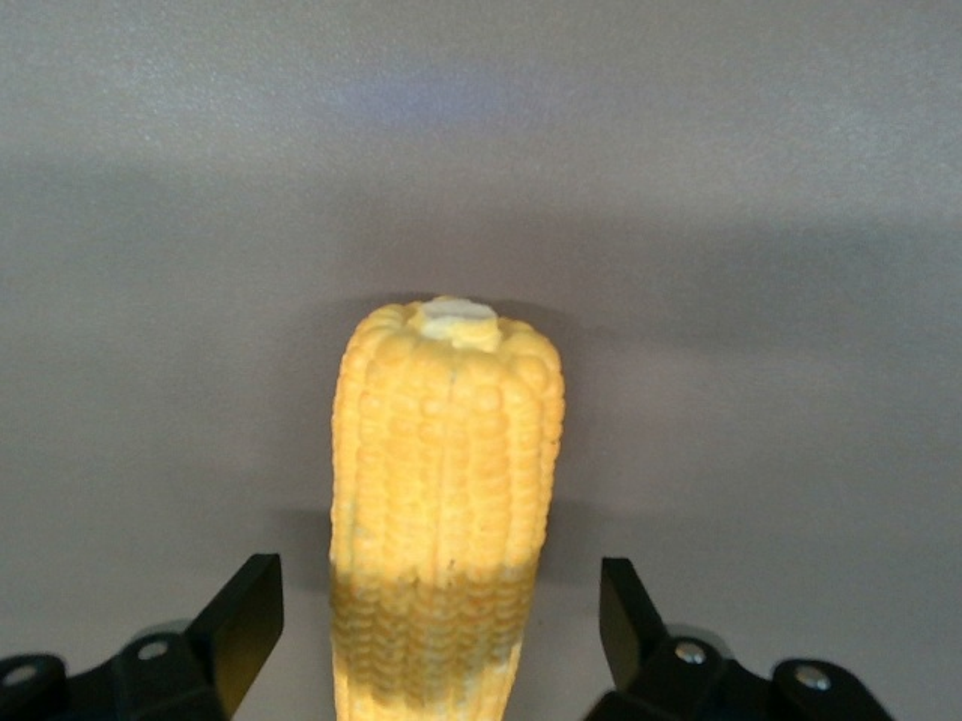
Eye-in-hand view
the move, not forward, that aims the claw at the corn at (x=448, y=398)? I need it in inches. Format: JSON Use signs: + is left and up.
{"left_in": -0.1, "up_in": 2.3}
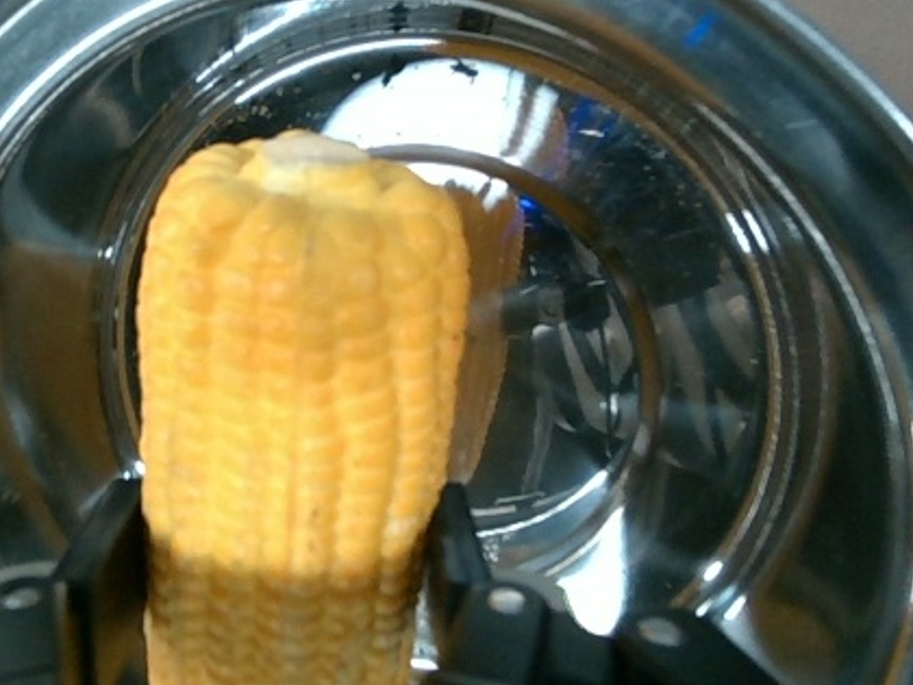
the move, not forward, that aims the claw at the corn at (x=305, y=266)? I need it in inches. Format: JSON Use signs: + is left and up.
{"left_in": -0.2, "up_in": 2.3}
